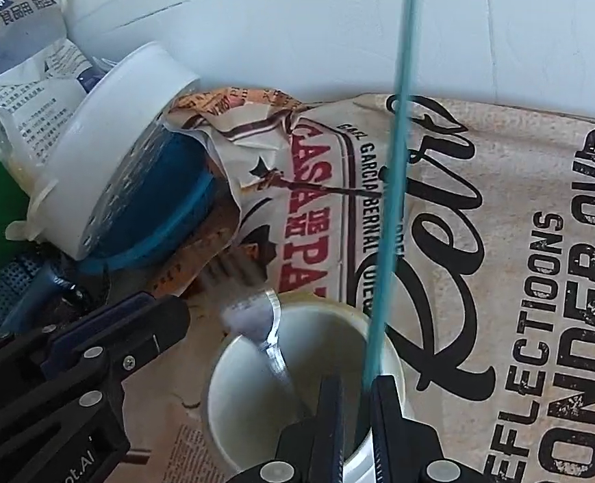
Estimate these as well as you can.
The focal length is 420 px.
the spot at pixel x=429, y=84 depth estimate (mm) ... 298
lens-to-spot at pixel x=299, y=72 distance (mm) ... 340
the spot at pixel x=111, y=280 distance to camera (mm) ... 333
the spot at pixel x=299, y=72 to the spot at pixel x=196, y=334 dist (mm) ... 230
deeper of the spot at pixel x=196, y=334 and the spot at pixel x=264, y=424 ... spot at pixel x=196, y=334
